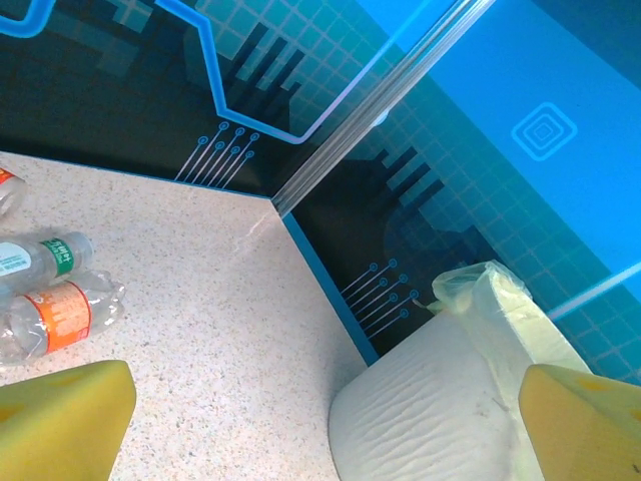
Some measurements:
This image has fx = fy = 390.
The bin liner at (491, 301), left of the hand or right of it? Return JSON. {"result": "right"}
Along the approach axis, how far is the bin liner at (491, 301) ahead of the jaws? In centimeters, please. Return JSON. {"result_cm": 28.9}
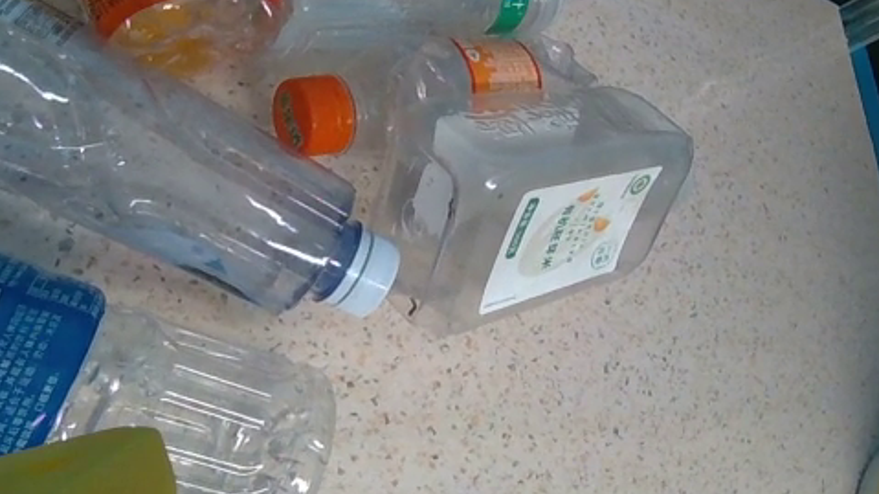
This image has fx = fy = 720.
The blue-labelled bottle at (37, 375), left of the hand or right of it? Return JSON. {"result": "left"}
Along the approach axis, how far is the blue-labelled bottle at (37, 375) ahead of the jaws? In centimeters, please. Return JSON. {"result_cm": 6.2}
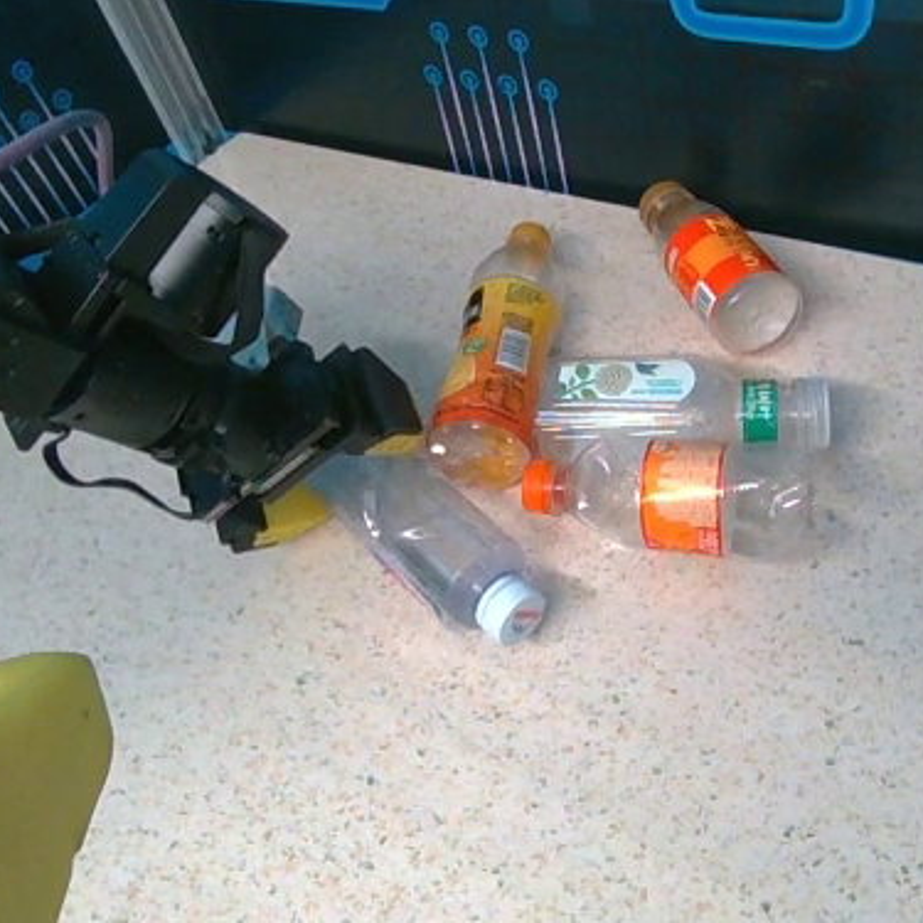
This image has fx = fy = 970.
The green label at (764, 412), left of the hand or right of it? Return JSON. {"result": "right"}
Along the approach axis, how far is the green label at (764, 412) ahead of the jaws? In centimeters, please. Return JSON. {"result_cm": 37.8}
